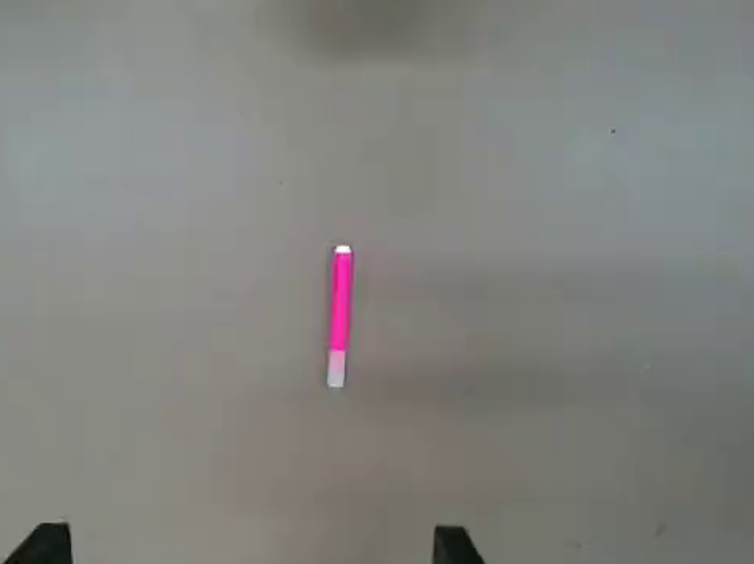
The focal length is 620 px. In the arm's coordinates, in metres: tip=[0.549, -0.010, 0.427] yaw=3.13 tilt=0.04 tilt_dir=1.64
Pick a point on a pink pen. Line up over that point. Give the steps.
Pink pen: pixel (343, 255)
Spot straight below the gripper: (286, 312)
Error right in the picture ~ 0.053 m
Error up in the picture ~ 0.054 m
Picture right, in the arm's axes = (cos(yaw), sin(yaw)) = (cos(3.13), sin(3.13)) = (-1.000, 0.012)
Picture up, in the arm's axes = (-sin(yaw), cos(yaw)) = (-0.012, -1.000)
Move = error right * picture right + error up * picture up = 0.053 * (-1.000, 0.012) + 0.054 * (-0.012, -1.000) = (-0.054, -0.053) m
New position = tip + move = (0.549, -0.010) + (-0.054, -0.053) = (0.495, -0.063) m
Length of the move = sqrt((-0.054)**2 + (-0.053)**2) = 0.076 m
Already lined up (within 0.02 m)? 0.076 >= 0.02, so no
